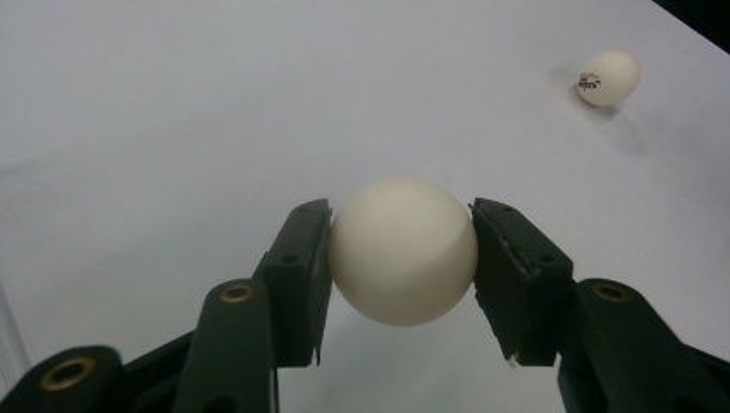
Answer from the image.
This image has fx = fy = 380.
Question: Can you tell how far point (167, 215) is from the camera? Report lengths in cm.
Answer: 18.3 cm

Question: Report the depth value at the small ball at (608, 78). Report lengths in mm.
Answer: 267 mm

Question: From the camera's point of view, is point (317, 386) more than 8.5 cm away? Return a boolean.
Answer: True

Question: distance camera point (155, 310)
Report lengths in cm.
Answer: 16.2 cm

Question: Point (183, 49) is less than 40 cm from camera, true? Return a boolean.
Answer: True

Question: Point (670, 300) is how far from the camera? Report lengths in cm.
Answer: 22.1 cm

